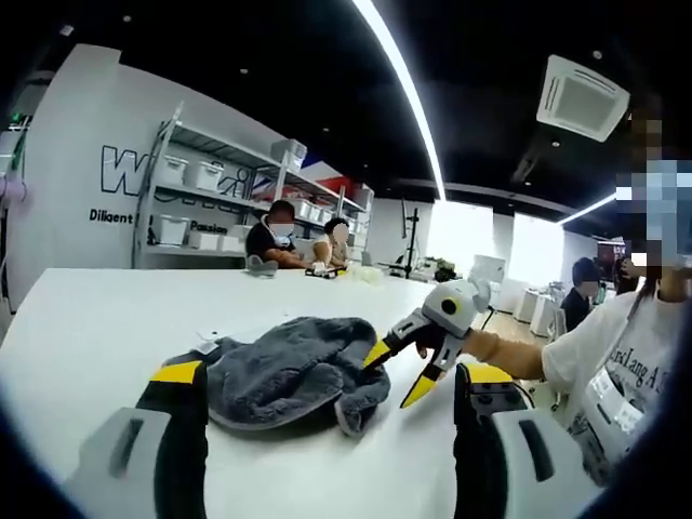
Does the point at x=189, y=100 or the point at x=433, y=119 sit farther from the camera?
Answer:
The point at x=433, y=119.
Depth of the point at x=463, y=310 from the viewer, in m?
Answer:
0.27m.
Estimate the distance that separates the point at x=188, y=333 and the point at x=189, y=100. Answer in m.
Answer:
2.89m.
need distance the point at x=398, y=388 to the point at x=369, y=91
Answer in m.
Answer:
2.96m.
How far is the point at x=369, y=91 from me, looking through this camera, in m?
Answer:
2.18m.
what is distance of the point at x=188, y=333 to the camera
Answer in m.
Answer:
0.35m.
What distance is there between the point at x=463, y=310 and the point at x=433, y=119, in m?
Answer:
3.33m.
Does the point at x=398, y=388 lie farther from the camera than the point at x=238, y=254? True or false?
Answer:
False.
